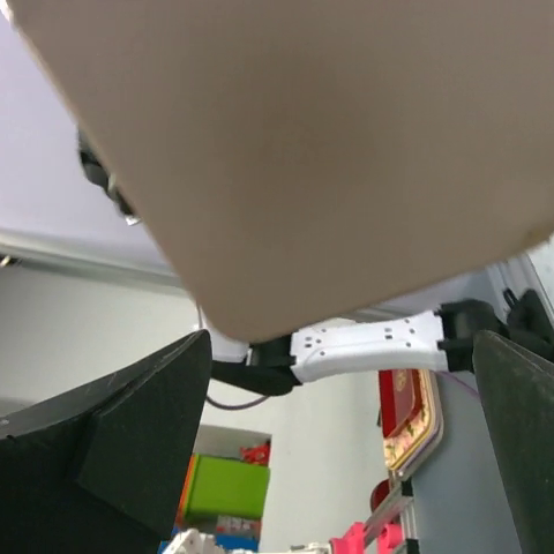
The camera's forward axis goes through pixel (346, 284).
Tell me the x, y, z offset in cm from the gripper's fingertips to the lid, along camera axes x forward, y right, z down.
(4.1, -0.8, -7.0)
